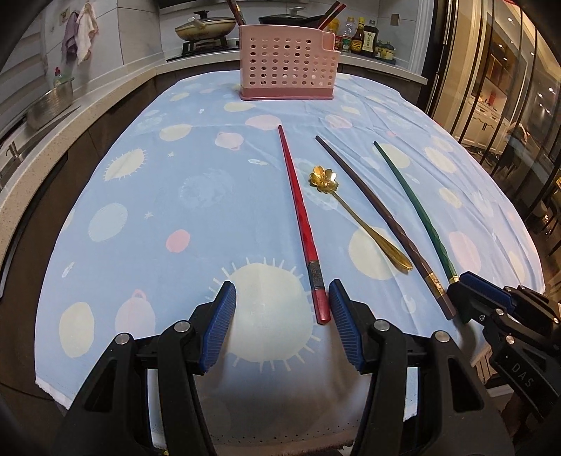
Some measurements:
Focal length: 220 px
Measured from the camera, the spot at pixel <205, 117> is 28.1 cm away.
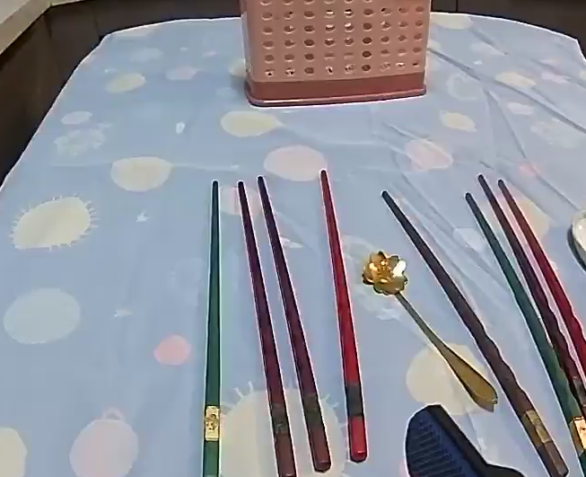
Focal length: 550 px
Measured from the camera, the spot at pixel <332, 222> is 37.2 cm away.
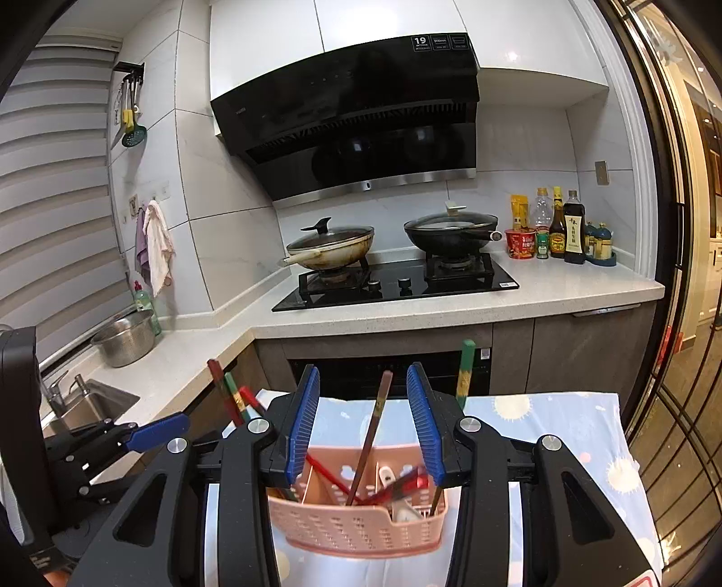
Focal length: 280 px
Measured from the camera, the spot at pixel <282, 452> is 7.1 cm away.
